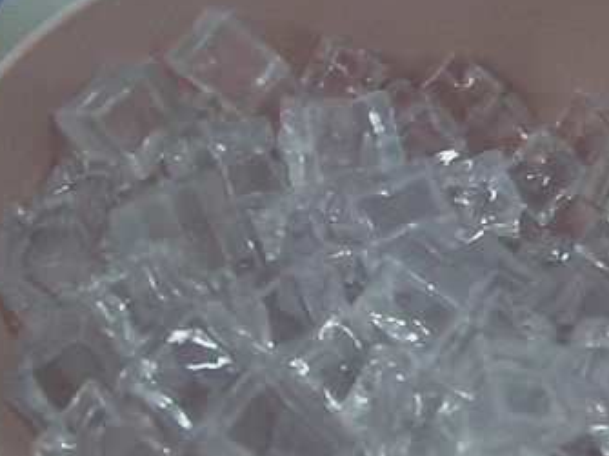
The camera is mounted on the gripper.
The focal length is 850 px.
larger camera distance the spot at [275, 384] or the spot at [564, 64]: The spot at [564, 64]
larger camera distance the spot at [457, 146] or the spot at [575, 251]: The spot at [457, 146]
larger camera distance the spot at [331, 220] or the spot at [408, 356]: The spot at [331, 220]
